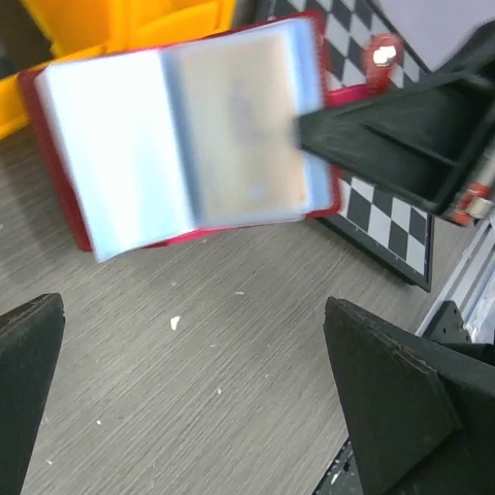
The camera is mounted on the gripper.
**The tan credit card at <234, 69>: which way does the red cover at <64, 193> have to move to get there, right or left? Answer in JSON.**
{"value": "right"}

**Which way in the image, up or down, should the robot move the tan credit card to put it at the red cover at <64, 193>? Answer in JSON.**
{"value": "down"}

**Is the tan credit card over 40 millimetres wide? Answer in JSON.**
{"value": true}

